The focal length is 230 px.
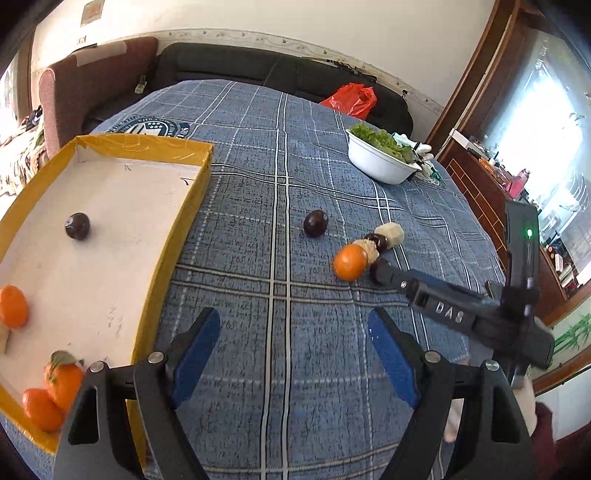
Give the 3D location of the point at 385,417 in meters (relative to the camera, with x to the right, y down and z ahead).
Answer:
(0.075, 0.141, 0.140)

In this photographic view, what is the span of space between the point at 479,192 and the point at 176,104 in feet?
4.308

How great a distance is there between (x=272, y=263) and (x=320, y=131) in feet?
1.222

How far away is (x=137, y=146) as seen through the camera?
21.7 cm

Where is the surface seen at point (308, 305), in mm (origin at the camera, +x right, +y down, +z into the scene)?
(12, 49, 192)

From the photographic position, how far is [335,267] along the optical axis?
8.28 inches

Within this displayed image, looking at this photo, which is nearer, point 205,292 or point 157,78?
point 205,292

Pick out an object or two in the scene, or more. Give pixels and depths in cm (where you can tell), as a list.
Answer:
- yellow-rimmed tray [177, 221]: 15.3 cm
- plum [77, 226]
- armchair [92, 85]

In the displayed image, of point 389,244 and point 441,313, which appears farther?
point 389,244

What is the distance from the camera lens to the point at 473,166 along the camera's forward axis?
0.915 metres

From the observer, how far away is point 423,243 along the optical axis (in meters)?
0.297

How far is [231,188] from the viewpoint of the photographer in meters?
0.255

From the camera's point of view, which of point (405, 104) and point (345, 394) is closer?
point (345, 394)

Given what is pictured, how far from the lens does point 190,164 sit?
24.6 cm

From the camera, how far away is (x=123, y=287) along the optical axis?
0.144m

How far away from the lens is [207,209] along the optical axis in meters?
0.224

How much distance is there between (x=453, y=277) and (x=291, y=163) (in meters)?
0.297

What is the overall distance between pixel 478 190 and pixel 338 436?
1.274 metres
